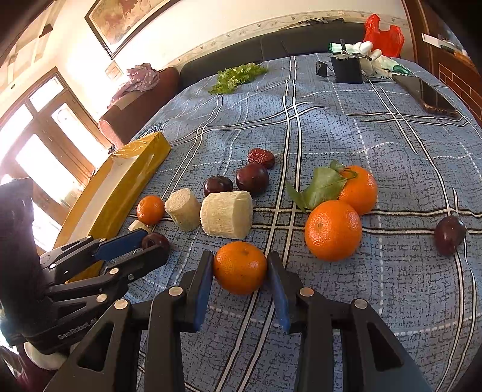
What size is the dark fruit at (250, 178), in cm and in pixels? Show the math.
Actual size ≈ 2.8 cm
Opposite edges: (236, 178), (268, 178)
Size in pixels = 268 − 236 = 32 px
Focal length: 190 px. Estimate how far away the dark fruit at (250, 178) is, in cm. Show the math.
Distance from the camera = focal length × actual size / size in pixels = 190 × 2.8 / 32 = 16.6 cm
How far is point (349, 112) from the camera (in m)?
0.18
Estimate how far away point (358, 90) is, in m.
0.19
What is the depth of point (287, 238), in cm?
13.0
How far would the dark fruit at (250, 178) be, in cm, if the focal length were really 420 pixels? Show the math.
Distance from the camera = focal length × actual size / size in pixels = 420 × 2.8 / 32 = 36.8 cm
